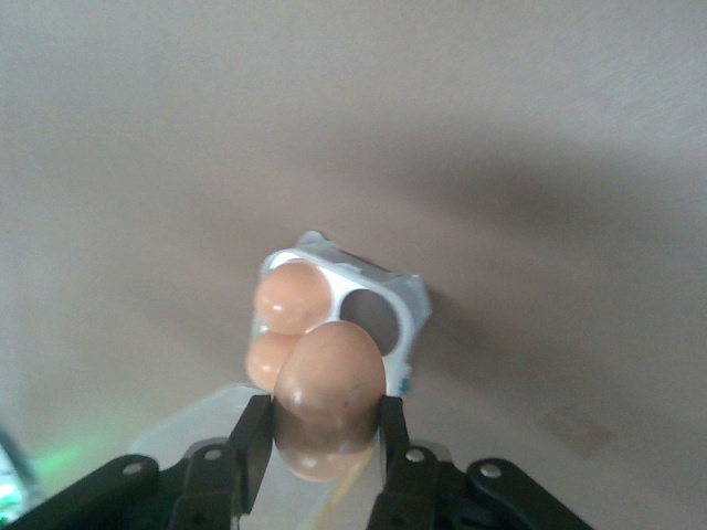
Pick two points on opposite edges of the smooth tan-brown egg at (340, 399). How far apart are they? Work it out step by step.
Physical span ≈ 3.7 cm
Endpoints: (274, 395), (377, 402)
Span in the image = √((377 - 274)² + (402 - 395)²) = 103 px
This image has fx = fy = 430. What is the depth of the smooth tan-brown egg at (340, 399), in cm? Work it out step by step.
Depth = focal length × physical span / span in the image = 430 × 3.7 / 103 = 15.4 cm
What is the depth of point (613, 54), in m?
0.18
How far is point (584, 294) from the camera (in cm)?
21.4
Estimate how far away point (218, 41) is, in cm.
28.0
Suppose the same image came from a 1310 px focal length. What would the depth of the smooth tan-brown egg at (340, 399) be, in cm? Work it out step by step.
Depth = focal length × physical span / span in the image = 1310 × 3.7 / 103 = 47.1 cm
